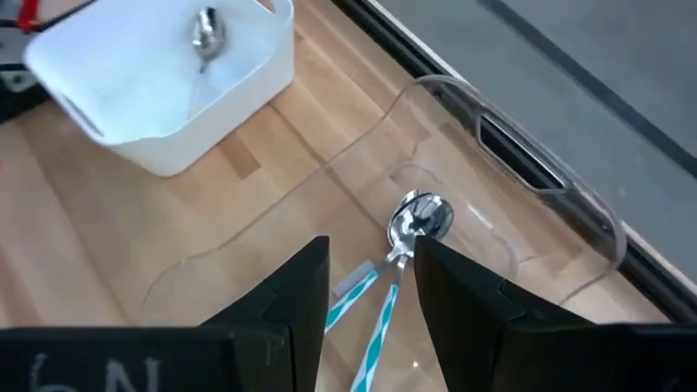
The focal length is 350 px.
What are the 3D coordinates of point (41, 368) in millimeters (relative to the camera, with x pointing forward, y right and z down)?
(33, -29, 17)

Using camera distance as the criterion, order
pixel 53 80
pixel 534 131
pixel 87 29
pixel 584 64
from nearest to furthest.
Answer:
pixel 53 80 → pixel 87 29 → pixel 534 131 → pixel 584 64

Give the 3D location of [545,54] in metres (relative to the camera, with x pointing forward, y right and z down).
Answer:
(1.465, 0.829, -0.576)

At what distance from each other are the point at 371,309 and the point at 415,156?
0.149 metres

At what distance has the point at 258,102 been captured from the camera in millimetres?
351

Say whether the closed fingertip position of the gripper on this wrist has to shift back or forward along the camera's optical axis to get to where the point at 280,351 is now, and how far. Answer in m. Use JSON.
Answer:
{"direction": "back", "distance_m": 0.060}

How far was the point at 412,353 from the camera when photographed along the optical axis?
0.281 metres

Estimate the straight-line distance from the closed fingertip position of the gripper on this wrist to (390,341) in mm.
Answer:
204

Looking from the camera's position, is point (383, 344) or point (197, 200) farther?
point (197, 200)

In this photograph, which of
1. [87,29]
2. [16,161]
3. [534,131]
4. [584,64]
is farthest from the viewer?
[584,64]

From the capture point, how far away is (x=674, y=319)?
288 millimetres

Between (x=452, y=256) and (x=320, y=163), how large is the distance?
261 millimetres

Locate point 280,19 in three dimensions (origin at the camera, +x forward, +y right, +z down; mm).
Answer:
(331, -62, -163)

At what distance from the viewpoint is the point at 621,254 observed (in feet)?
0.985

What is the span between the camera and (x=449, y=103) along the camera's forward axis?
36.3 centimetres

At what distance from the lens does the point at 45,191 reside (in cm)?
33.0

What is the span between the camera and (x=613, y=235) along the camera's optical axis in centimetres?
30.0

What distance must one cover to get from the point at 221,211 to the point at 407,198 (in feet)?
0.552

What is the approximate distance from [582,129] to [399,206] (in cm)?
134.7

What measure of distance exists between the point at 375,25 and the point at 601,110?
1.377m

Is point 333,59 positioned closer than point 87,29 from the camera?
No

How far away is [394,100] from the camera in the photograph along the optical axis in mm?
367

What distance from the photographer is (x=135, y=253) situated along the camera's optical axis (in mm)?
309

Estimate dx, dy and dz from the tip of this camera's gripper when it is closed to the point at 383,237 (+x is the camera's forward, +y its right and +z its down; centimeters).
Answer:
(20.6, 2.3, 2.1)

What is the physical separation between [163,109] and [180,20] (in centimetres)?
9.8

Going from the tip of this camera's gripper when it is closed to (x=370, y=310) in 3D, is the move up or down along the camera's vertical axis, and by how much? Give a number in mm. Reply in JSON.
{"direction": "down", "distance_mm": 79}

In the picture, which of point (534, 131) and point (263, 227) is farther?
point (534, 131)
